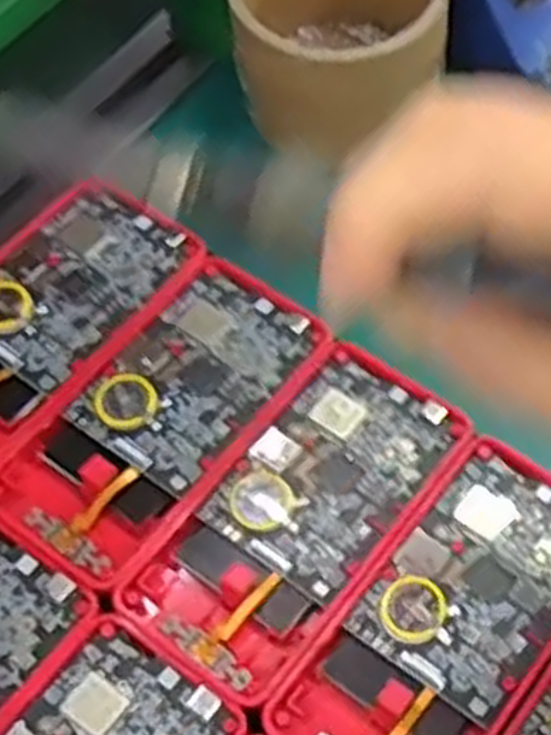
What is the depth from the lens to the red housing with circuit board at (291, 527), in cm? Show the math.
Edge pixels: (405, 377), (183, 656)
True size across the view ≈ 11.9 cm
Size in pixels = √((405 − 183)² + (656 − 377)²) = 357 px
Focal length ≈ 1060 px
Distance from the camera = focal length × true size ÷ size in pixels = 1060 × 11.9 ÷ 357 = 35.3 cm
